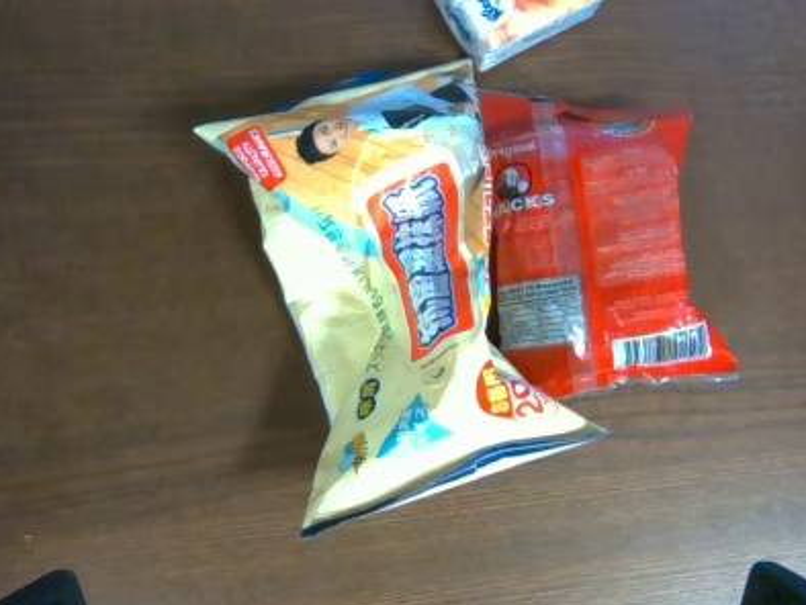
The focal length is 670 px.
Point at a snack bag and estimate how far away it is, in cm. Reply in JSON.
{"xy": [361, 162], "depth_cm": 28.4}
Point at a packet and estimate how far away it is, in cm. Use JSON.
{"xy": [510, 31], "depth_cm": 32.8}
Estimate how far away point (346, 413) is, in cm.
29.3
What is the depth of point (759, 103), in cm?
36.7
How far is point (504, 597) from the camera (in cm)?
32.7
